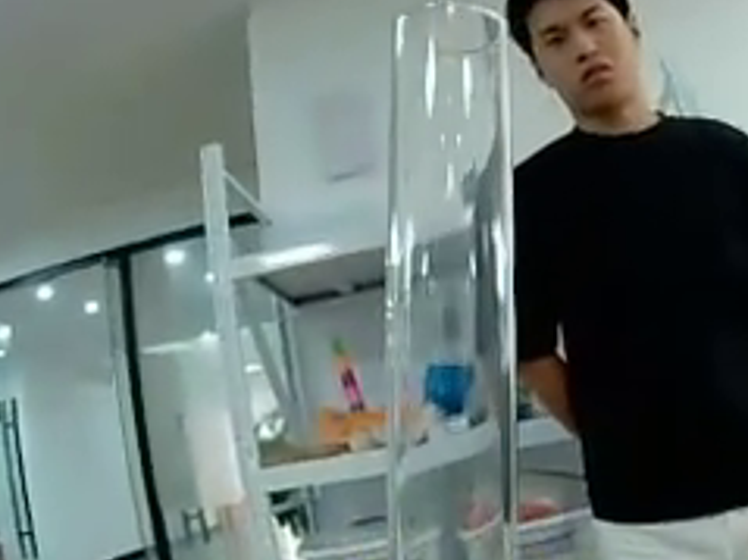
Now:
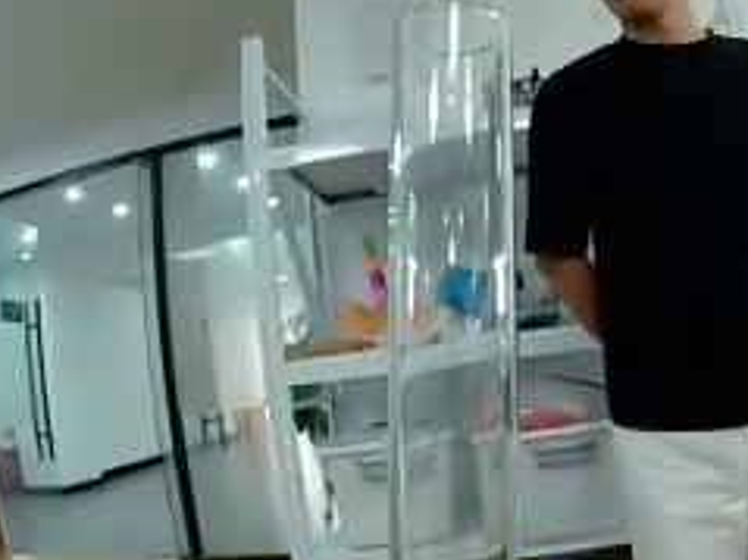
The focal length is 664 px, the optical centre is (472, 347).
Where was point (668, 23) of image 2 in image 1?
[628, 112]
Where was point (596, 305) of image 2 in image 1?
[569, 399]
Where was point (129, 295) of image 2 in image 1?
[104, 392]
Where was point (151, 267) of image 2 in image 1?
[124, 363]
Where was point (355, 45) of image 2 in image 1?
[312, 143]
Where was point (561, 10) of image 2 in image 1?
[513, 97]
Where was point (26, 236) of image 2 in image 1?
[0, 334]
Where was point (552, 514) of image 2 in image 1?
out of view
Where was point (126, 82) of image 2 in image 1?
[91, 181]
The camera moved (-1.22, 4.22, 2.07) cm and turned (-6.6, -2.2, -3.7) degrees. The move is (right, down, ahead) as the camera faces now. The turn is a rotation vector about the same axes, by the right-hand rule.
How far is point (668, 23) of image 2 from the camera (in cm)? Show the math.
In image 1: (628, 112)
Lens distortion: too large to triangulate
Depth by eye ≈ 84.7 cm
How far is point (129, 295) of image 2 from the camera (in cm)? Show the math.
In image 1: (104, 392)
Lens distortion: too large to triangulate
Depth by eye ≈ 346.1 cm
